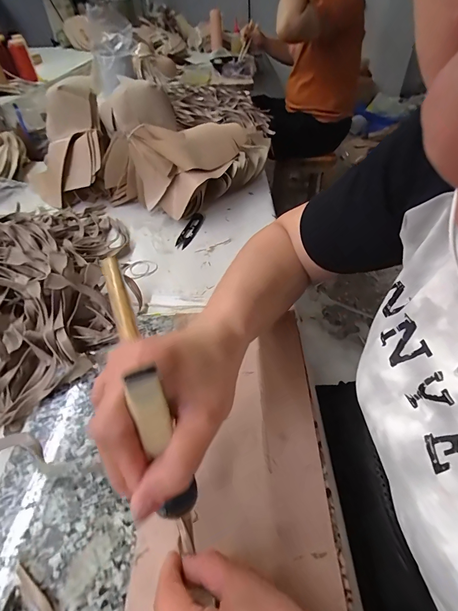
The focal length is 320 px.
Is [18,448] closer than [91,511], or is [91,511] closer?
[91,511]

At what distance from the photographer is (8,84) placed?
908 millimetres

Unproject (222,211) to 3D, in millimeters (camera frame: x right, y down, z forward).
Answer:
(-14, -184, 636)

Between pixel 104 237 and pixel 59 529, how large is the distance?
0.452m

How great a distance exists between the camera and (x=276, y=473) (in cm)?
27.4

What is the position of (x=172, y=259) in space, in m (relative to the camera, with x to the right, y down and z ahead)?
(-0.093, -0.076, 0.535)

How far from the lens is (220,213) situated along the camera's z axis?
0.632 meters

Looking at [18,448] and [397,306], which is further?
[18,448]

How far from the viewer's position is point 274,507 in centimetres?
25.6

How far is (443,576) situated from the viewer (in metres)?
0.163

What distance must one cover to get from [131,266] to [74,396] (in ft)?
0.802

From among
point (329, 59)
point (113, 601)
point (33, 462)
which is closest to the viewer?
point (113, 601)

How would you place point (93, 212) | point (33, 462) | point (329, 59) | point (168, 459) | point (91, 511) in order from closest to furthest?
point (168, 459)
point (91, 511)
point (33, 462)
point (93, 212)
point (329, 59)

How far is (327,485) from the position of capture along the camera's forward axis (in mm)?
268

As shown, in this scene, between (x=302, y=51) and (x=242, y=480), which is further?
(x=302, y=51)

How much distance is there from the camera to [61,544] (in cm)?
24.5

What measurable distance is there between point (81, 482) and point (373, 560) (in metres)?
0.263

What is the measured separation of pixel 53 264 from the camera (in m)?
0.365

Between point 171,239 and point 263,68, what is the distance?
242.3 centimetres

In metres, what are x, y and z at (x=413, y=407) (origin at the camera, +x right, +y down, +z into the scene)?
(0.117, 0.065, 0.206)

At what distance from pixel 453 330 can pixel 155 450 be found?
0.188 metres

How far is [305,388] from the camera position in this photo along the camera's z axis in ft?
1.063

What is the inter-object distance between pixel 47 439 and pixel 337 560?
26.1 centimetres
